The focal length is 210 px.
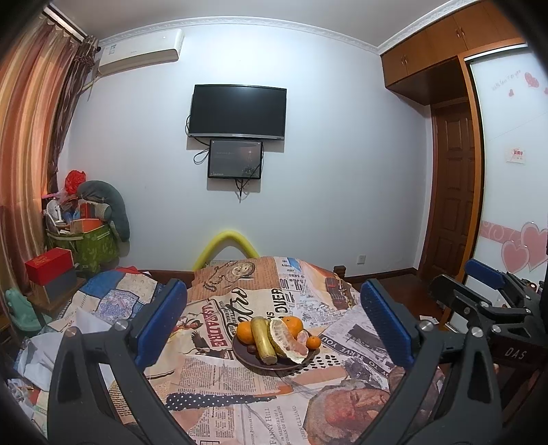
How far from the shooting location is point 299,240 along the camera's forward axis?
1773 mm

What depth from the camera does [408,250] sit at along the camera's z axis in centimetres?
206.8

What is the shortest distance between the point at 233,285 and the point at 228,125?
118.0 cm

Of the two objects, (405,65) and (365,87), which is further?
(365,87)

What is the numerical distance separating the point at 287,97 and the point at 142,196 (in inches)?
56.19

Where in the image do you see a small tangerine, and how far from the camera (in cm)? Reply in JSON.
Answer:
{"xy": [313, 342], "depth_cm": 40.4}

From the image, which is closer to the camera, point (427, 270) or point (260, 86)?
point (260, 86)

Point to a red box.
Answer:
[50, 270]

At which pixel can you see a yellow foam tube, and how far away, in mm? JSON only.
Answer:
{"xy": [229, 236], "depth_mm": 1615}

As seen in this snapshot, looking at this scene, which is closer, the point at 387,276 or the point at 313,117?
the point at 313,117

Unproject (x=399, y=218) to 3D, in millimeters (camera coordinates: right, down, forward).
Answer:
(1306, -28, 1942)

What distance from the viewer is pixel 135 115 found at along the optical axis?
4.278 feet

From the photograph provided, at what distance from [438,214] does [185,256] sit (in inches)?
99.29

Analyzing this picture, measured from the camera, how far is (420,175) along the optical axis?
6.233 ft

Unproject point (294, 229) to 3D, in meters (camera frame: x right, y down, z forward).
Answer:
(0.161, 0.071, 1.743)

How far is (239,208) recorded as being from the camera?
64.00 inches

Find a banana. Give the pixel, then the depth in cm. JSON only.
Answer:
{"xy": [262, 339], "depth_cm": 38.7}

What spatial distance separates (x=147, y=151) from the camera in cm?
139.0

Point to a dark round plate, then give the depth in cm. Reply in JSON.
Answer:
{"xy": [252, 359], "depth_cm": 37.5}

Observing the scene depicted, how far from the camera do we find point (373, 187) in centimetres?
181.0

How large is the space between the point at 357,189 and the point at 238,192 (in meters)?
1.04

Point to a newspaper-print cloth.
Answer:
(240,404)

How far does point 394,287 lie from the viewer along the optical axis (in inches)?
73.43
